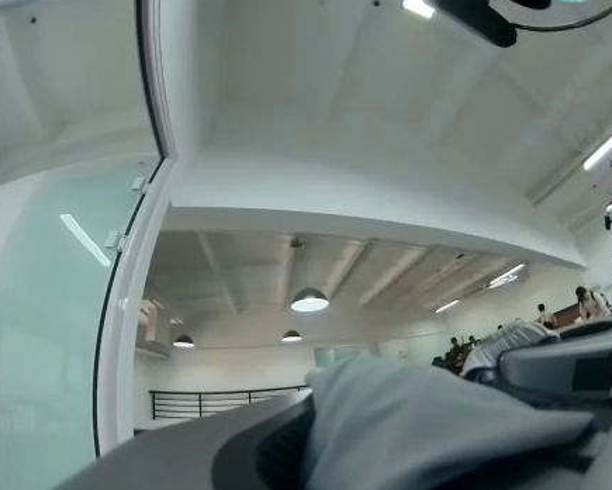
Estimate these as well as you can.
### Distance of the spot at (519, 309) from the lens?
Roughly 396.1 cm.

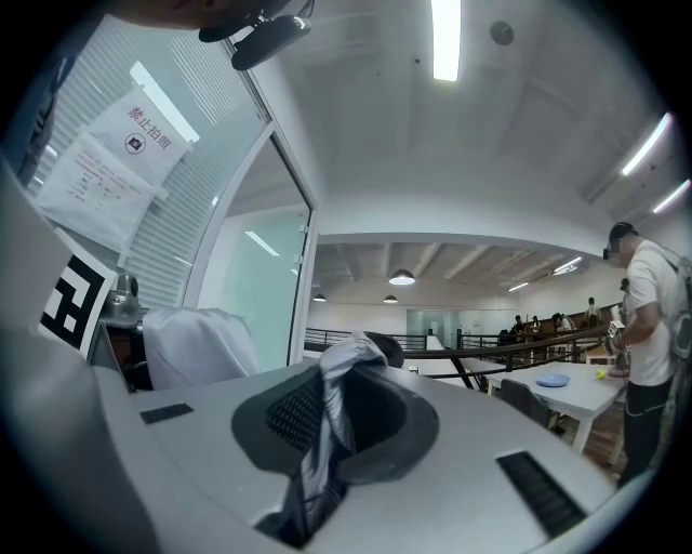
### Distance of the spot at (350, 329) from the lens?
Roughly 681.6 cm.

